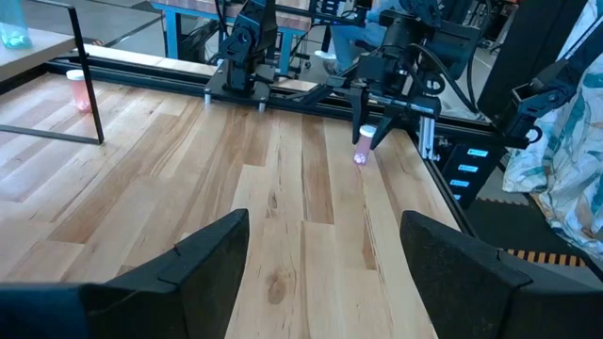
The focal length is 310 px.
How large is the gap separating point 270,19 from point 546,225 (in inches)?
86.70

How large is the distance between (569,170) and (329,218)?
7.794ft

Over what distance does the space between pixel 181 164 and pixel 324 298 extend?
27.2 cm

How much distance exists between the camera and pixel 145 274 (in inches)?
2.39

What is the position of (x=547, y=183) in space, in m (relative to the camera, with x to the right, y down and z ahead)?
(1.767, 0.080, 2.180)

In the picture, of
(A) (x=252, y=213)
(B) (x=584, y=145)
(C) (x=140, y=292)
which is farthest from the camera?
(B) (x=584, y=145)

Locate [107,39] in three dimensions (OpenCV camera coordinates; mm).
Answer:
(-1926, -1312, 2973)

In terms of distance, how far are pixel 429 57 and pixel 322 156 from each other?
0.219 m

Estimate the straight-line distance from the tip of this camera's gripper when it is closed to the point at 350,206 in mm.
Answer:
320

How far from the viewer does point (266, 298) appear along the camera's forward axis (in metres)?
0.296

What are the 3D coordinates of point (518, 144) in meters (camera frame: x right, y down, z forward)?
(0.482, -0.062, 0.676)

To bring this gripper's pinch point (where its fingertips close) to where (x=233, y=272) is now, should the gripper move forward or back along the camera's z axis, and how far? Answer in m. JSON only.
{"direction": "back", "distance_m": 0.023}

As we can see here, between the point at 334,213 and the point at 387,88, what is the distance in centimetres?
21.5

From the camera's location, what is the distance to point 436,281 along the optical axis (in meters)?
0.085

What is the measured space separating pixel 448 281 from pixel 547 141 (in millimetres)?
2785

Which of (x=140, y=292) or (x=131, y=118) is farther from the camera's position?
(x=131, y=118)

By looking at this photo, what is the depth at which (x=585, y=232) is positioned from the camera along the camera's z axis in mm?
1869

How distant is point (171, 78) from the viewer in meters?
0.614

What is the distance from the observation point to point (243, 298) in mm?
292

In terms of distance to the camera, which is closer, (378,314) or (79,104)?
(378,314)

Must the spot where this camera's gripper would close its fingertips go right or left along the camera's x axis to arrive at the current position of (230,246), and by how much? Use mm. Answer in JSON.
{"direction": "left", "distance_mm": 30}

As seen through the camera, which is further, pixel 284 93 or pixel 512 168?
pixel 512 168

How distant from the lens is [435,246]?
3.33 inches

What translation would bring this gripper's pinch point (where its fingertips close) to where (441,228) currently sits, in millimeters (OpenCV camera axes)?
(30, -3, -20)

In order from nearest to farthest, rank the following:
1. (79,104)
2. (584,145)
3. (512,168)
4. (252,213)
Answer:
(252,213) → (79,104) → (584,145) → (512,168)

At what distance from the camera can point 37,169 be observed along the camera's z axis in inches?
14.77

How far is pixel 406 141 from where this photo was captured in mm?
610
